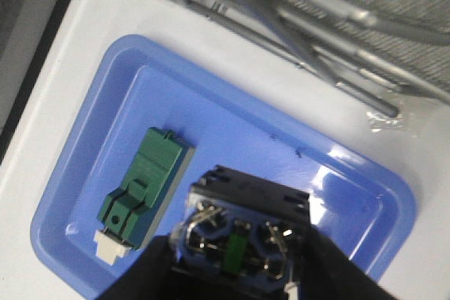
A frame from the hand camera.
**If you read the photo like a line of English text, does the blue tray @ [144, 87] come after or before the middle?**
before

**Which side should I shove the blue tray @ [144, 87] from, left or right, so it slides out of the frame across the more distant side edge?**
left

